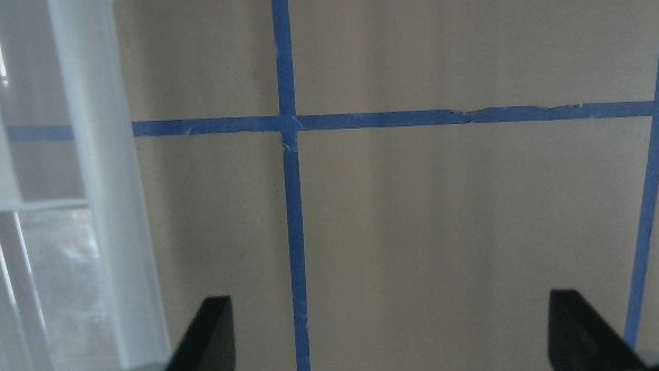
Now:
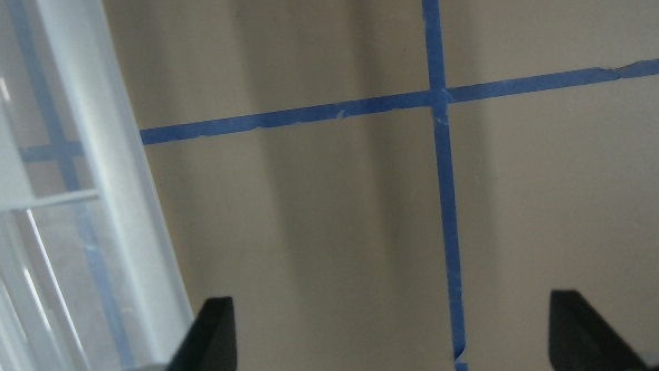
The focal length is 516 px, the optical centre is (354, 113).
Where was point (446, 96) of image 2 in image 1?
[295, 123]
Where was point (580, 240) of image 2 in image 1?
[427, 278]
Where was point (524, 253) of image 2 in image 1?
[371, 286]
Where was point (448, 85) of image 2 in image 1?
[298, 113]
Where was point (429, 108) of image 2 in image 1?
[278, 134]
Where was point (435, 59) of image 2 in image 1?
[285, 86]
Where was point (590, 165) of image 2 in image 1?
[438, 205]
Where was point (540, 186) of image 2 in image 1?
[388, 220]
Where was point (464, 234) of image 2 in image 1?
[310, 261]
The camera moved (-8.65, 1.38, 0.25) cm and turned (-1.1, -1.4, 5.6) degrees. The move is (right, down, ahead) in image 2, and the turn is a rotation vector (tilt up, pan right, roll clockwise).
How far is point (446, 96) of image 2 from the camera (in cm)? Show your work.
Same point in image 1: (295, 123)
Lens distortion: small
With the camera's turn undone = (295, 123) rotated by (1.1, 1.4, -5.6) degrees = (309, 118)
Parallax in x = 309 - 446 = -137 px
Pixels from centre = 309 - 354 = -45 px
Depth = (focal length * move right - pixels from centre * move ahead) / parallax = (516 * (-8.65) - (-45) * 0.25) / (-137) = (-4463.4 - (-11.25)) / (-137) = -4452.15 / (-137) = 32.5 cm
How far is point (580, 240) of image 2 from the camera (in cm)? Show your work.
Same point in image 1: (427, 278)
Lens distortion: small
With the camera's turn undone = (427, 278) rotated by (1.1, 1.4, -5.6) degrees = (455, 259)
Parallax in x = 455 - 580 = -125 px
Pixels from centre = 455 - 354 = 101 px
Depth = (focal length * move right - pixels from centre * move ahead) / parallax = (516 * (-8.65) - 101 * 0.25) / (-125) = (-4463.4 - 25.25) / (-125) = -4488.65 / (-125) = 35.9 cm
